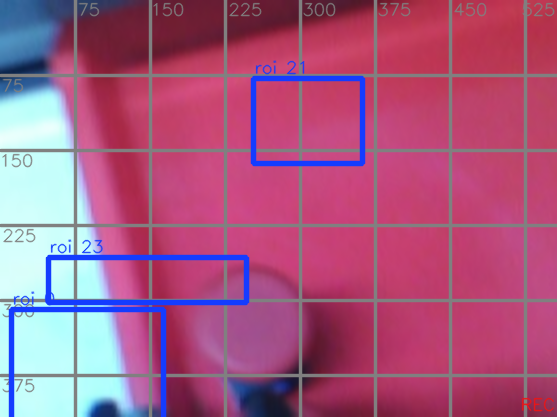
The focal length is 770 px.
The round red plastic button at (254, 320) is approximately 38 millimeters in width.
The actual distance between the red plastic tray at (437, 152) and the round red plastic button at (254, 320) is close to 144 millimeters.
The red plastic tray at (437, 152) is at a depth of 335 millimeters.
